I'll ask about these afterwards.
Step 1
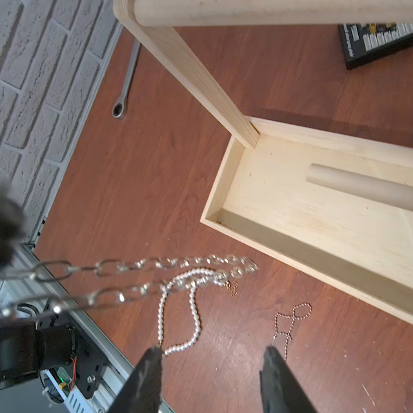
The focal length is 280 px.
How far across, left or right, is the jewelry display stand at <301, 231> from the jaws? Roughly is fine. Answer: 11cm to the right
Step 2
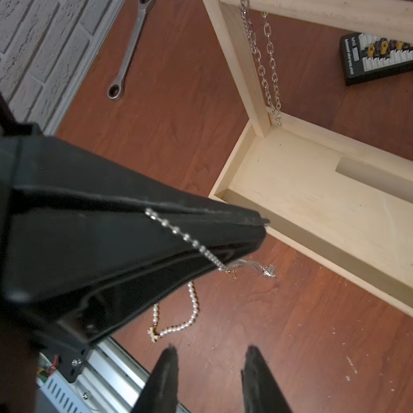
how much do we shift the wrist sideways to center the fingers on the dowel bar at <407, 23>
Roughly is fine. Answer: 11cm to the right
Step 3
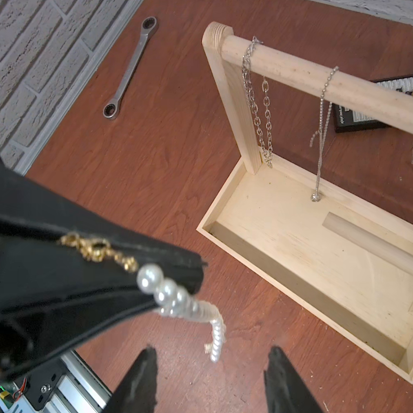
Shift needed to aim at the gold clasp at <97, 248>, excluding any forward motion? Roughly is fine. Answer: 4cm to the left, 4cm up
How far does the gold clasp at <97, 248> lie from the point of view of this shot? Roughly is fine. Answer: approx. 8cm
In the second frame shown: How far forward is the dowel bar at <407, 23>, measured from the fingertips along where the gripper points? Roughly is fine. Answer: approx. 12cm
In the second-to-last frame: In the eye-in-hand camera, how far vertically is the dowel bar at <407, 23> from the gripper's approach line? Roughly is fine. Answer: 11cm up
